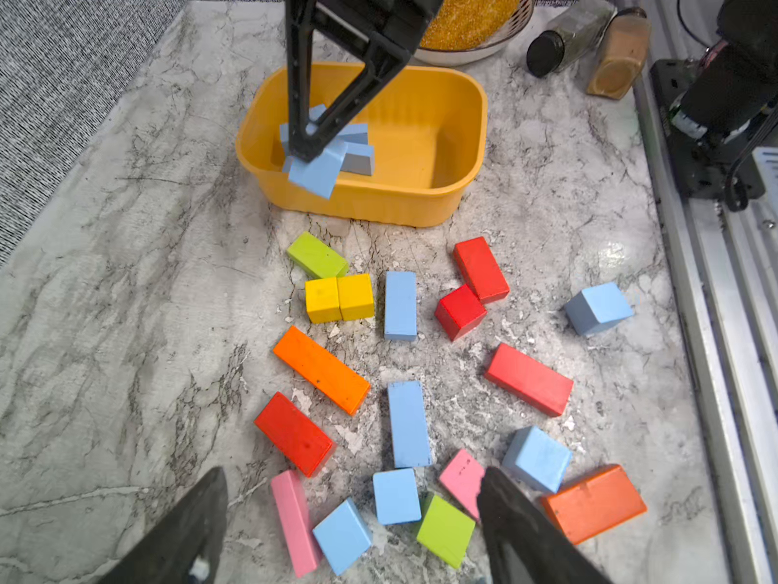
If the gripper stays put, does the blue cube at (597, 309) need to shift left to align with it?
Yes
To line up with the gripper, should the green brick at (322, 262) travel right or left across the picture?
right
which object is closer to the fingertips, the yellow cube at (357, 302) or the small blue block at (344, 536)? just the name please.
small blue block
